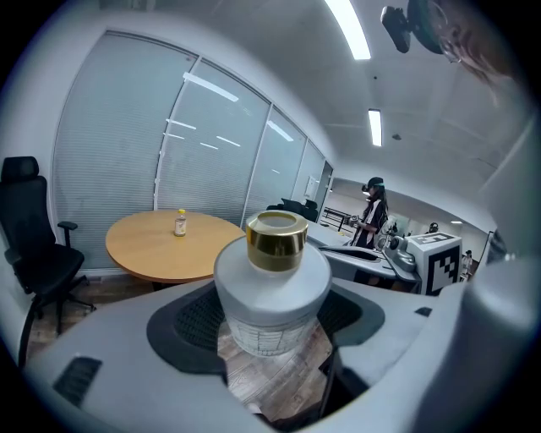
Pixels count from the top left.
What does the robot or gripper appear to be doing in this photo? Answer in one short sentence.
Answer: It appears to be holding or handling a whitish container with a gold band on top.
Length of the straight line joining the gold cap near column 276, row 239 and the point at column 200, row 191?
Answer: Approx. 149 cm.
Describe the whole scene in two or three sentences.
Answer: A fisheye view shows an office-like room with a whitish, gold-topped object held close to the camera. To the left are a black office chair and a round wooden table with a small bottle on it, in front of glass panels with blinds. On the right, a person wearing something dark on their head stands near some desks and a black-and-white patterned marker.
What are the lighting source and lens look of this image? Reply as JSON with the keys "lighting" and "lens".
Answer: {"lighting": "bright ceiling strip lights", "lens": "fisheye with dark corners"}
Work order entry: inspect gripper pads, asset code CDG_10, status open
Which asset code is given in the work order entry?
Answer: CDG_10
